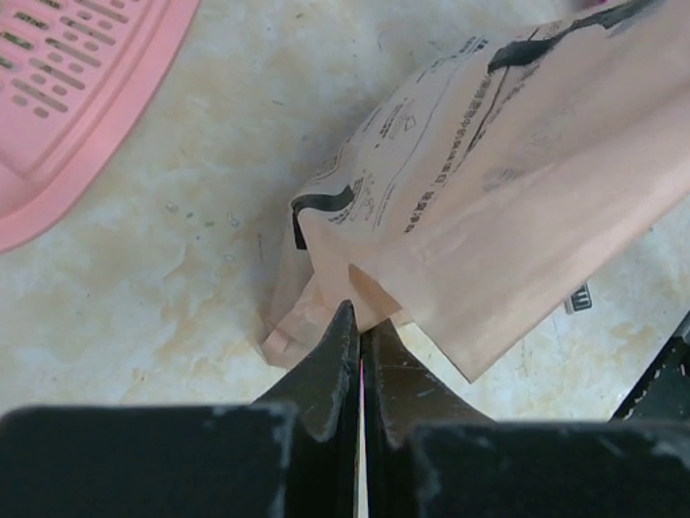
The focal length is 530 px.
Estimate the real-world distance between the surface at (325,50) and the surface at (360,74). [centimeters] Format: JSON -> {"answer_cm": 3.1}
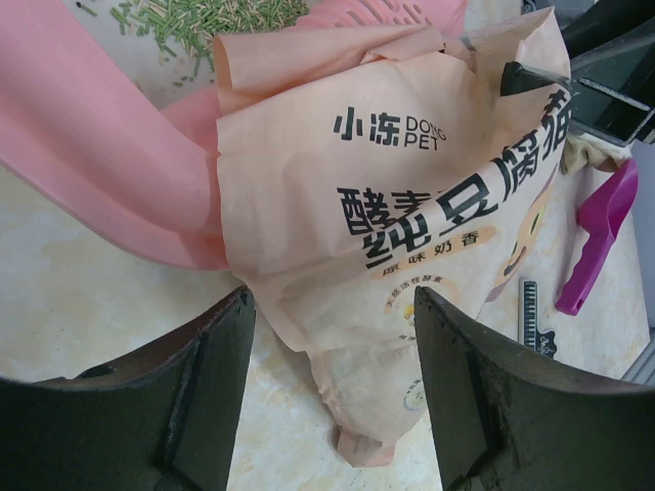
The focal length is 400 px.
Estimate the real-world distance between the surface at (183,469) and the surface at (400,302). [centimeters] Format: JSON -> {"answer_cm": 12.1}
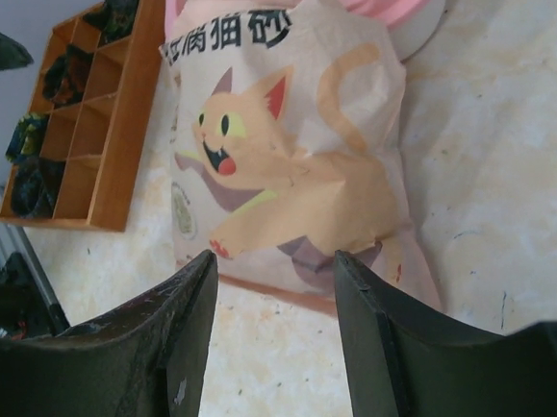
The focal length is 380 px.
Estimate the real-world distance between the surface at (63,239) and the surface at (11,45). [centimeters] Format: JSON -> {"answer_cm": 36.7}
